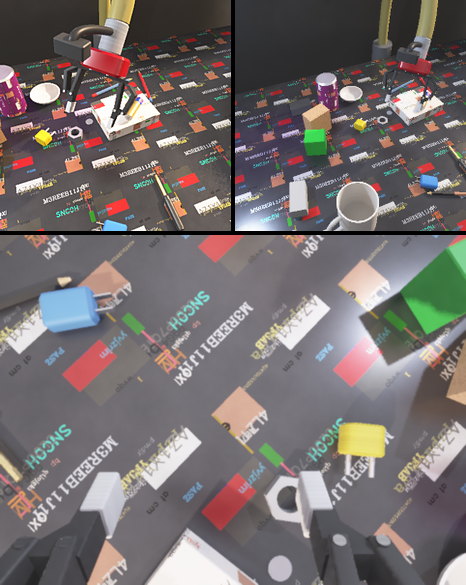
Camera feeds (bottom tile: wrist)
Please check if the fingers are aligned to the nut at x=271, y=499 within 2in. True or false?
False
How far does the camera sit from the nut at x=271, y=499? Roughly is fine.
About 10in
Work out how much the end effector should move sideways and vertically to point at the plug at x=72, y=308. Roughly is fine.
Left by 5in, up by 2in
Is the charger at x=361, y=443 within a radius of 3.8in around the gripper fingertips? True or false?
False
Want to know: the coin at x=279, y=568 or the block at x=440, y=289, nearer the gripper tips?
The coin
